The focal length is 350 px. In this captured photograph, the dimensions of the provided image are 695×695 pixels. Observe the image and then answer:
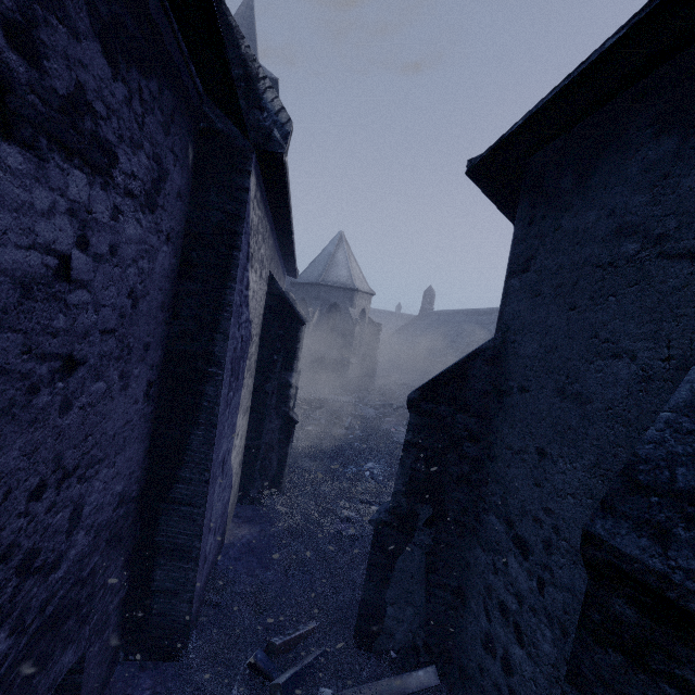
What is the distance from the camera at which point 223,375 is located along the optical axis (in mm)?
4516

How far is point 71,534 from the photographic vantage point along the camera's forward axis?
279 centimetres

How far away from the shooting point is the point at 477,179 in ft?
16.1

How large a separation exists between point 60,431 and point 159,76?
300cm

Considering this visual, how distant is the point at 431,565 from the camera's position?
15.4 ft

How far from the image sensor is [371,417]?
717 inches

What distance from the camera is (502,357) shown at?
4.39 m

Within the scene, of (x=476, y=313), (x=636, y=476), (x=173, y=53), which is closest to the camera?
(x=636, y=476)

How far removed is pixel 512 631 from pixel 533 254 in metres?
4.07

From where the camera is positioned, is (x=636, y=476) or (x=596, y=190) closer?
(x=636, y=476)

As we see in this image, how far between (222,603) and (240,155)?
6.86 m

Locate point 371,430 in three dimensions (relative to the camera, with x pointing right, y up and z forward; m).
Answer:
(1.12, -3.80, 15.90)

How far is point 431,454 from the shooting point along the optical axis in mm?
4633

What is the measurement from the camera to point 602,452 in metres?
2.86

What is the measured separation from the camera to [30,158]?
1790 millimetres

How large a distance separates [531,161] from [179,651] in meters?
7.72

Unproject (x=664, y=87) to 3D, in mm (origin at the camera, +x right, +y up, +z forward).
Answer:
(2535, 2083, 2783)

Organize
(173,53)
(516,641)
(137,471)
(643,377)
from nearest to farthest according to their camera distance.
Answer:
1. (643,377)
2. (173,53)
3. (516,641)
4. (137,471)

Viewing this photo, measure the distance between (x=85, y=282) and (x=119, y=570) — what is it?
11.8 feet

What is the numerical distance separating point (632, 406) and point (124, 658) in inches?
262

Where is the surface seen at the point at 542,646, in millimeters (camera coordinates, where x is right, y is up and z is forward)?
(1774, -2722, 3162)

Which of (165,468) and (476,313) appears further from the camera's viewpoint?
(476,313)

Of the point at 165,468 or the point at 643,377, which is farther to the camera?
the point at 165,468
